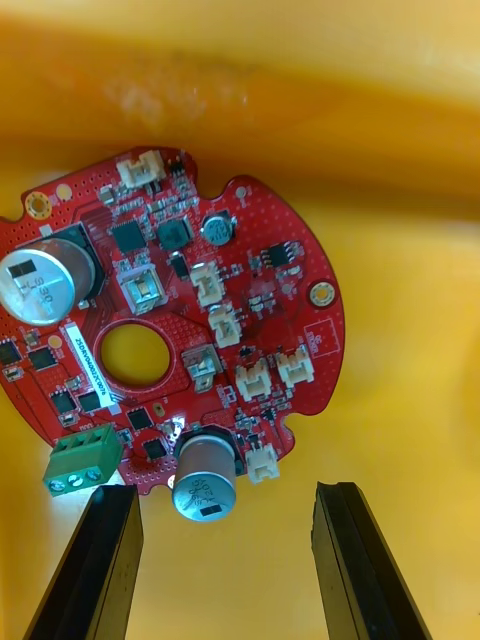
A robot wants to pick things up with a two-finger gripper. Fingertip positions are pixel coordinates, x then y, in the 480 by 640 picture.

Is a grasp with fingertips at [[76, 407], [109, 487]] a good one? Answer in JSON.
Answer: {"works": true}

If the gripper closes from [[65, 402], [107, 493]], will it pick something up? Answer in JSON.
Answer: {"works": true}

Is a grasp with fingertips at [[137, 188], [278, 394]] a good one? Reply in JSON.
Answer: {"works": false, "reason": "blocked"}

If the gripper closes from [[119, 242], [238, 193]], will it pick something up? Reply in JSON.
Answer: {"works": false, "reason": "misses"}

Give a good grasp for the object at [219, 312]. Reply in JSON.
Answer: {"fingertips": [[161, 323], [272, 277]]}

